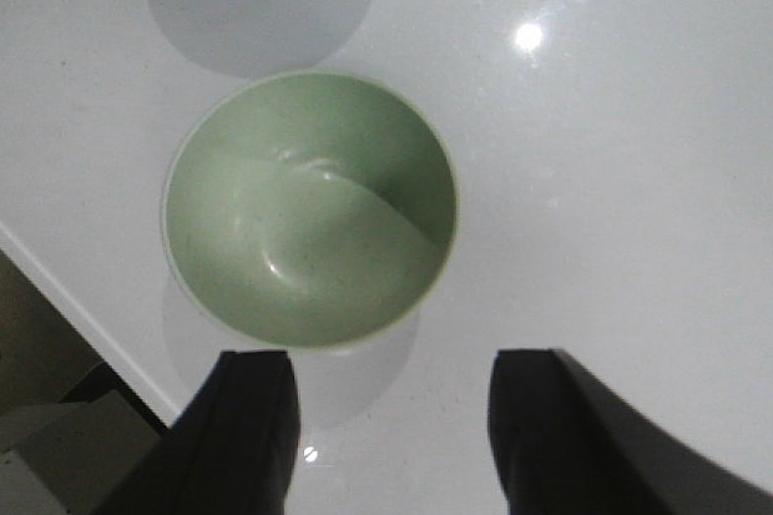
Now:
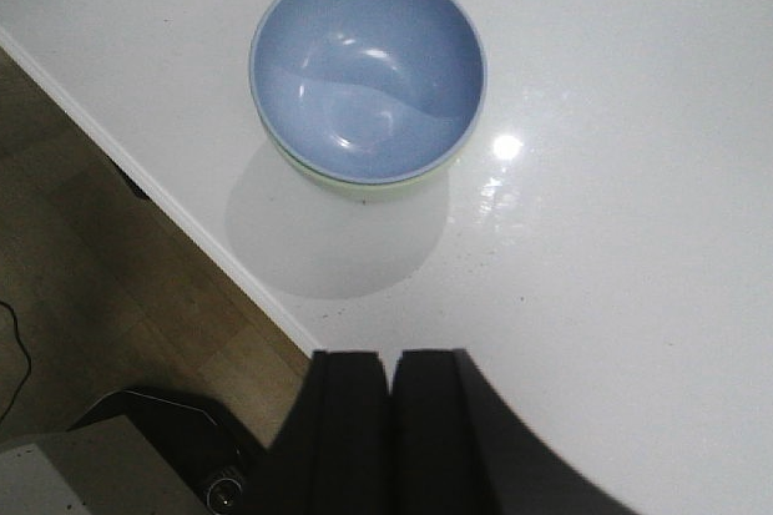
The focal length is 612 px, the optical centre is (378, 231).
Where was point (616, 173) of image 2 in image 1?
[634, 279]
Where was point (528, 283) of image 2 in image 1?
hidden
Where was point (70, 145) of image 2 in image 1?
hidden
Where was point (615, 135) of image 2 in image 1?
[637, 223]
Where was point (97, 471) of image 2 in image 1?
[84, 468]
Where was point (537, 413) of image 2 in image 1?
out of view
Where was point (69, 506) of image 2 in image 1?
out of view
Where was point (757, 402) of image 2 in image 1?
out of view
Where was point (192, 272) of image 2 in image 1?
hidden
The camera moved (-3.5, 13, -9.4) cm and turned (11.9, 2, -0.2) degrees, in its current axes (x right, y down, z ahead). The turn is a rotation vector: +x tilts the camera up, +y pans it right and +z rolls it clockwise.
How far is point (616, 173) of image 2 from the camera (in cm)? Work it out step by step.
Match in image 1: (634, 279)
Lens distortion: small
Corrected for the turn = (634, 279) rotated by (-11.9, -2, 0.2) degrees = (618, 410)
Disparity in y = 410 - 173 = 237 px
Pixels from centre = 410 - 231 = 179 px
Depth = (focal length * move down - pixels from centre * move ahead) / disparity = (612 * 13 - 179 * (-9.4)) / 237 = (7956 - (-1682.6)) / 237 = 9638.6 / 237 = 40.7 cm
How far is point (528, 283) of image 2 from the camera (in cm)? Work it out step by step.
Match in image 1: hidden, so can't triangulate
Estimated depth ~ 38.0 cm
